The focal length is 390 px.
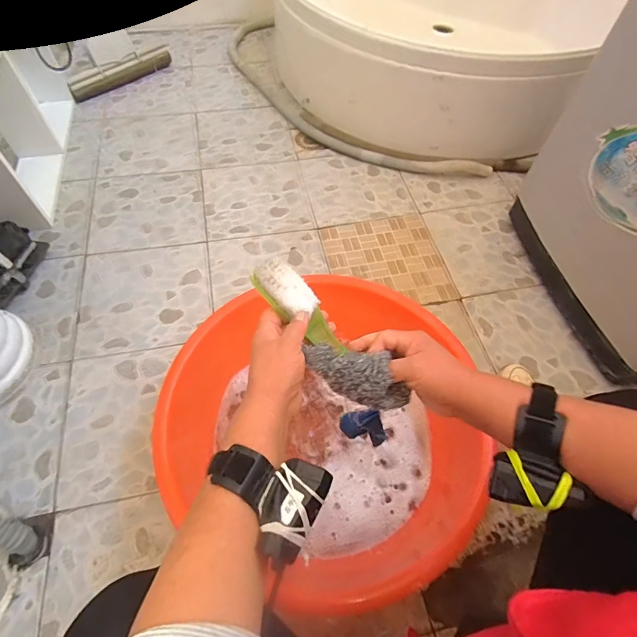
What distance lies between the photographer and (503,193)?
3.795 ft

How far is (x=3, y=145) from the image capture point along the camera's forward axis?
1.048 meters

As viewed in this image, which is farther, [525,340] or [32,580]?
[525,340]

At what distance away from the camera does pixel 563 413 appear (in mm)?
332

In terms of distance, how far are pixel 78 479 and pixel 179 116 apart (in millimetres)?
1096

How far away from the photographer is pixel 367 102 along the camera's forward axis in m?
1.197

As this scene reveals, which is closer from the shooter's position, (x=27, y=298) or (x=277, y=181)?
(x=27, y=298)

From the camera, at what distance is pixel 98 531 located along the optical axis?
0.658 meters

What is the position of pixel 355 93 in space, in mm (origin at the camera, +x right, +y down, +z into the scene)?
(111, -680, 1185)

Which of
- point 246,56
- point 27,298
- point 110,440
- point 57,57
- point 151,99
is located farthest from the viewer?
point 246,56

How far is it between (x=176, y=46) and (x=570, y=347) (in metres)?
1.683

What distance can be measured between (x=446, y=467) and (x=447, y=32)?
1600mm

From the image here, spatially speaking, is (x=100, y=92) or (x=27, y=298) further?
(x=100, y=92)

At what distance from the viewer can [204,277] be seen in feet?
3.109

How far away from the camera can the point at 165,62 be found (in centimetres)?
138.1

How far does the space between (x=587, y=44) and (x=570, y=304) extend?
116.6 cm

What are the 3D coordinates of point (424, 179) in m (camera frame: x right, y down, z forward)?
(0.322, -0.420, 1.187)

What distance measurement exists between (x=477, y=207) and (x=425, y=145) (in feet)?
0.901

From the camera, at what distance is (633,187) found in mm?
695

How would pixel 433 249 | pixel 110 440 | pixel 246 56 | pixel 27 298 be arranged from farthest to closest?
pixel 246 56, pixel 433 249, pixel 27 298, pixel 110 440

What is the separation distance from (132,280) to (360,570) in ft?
2.507

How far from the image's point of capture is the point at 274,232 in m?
1.036

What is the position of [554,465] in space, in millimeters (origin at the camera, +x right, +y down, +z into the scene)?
(197, 123, 328)
